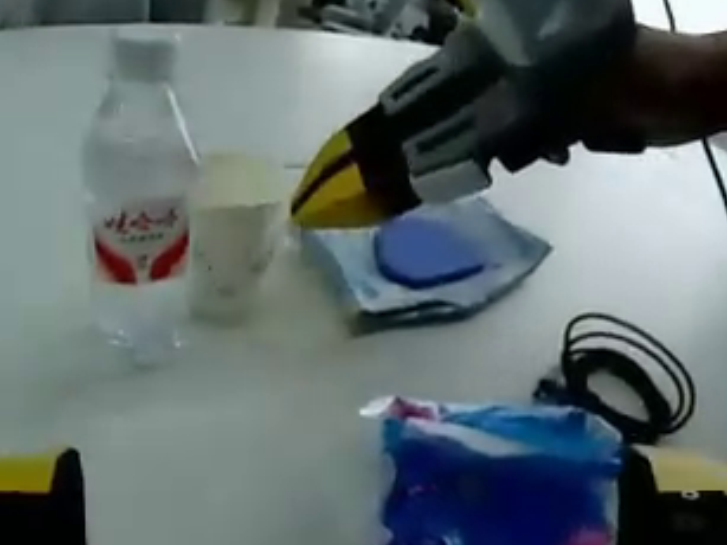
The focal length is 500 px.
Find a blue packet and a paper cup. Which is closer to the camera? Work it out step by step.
Blue packet: pixel (500, 489), depth ≈ 20.7 cm
Paper cup: pixel (242, 193), depth ≈ 27.9 cm
Depths: 20.7 < 27.9
Closer: blue packet
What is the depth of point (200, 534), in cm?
18.6
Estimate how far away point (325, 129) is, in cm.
57.2
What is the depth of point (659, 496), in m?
0.07
